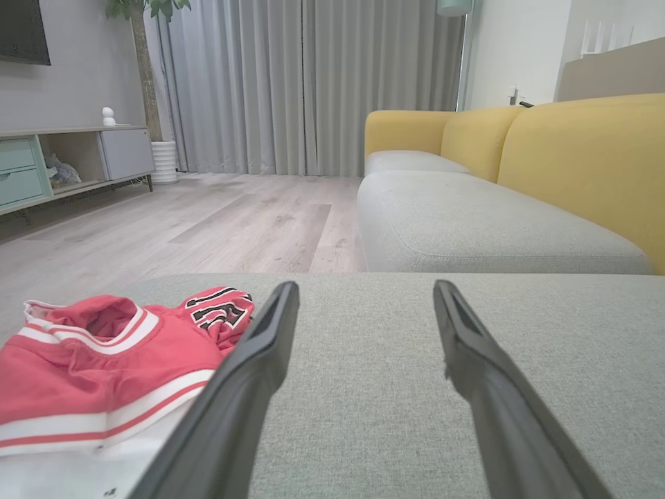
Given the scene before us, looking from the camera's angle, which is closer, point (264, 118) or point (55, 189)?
point (55, 189)

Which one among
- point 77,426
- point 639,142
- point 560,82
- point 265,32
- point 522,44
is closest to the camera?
point 77,426

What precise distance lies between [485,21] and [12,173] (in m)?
3.287

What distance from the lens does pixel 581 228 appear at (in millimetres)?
743

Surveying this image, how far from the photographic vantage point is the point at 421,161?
2103 mm

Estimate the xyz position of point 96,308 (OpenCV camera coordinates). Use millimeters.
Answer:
(-168, 42, 251)

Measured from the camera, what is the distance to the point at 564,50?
5.170 feet

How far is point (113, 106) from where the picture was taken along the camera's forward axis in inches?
113.65

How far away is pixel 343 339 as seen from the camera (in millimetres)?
304

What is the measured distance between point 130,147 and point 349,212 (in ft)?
5.360

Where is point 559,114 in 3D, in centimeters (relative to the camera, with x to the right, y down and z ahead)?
(81.4, -48.8, 115.1)

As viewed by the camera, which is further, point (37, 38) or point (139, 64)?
point (139, 64)

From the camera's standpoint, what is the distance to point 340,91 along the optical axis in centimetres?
350.5

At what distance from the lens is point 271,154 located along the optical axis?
3.755 metres

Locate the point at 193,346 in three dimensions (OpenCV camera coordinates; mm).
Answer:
(-95, 68, 239)

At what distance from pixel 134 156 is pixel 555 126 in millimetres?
2659

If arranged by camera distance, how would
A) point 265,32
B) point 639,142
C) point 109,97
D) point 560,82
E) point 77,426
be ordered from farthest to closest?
1. point 265,32
2. point 109,97
3. point 560,82
4. point 639,142
5. point 77,426

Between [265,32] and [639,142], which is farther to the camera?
[265,32]

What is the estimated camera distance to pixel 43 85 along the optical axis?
2253 mm

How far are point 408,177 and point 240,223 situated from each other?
110.0 cm

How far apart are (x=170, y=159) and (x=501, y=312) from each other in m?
3.310

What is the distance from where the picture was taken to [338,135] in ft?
11.953

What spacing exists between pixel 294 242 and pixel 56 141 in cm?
181.7
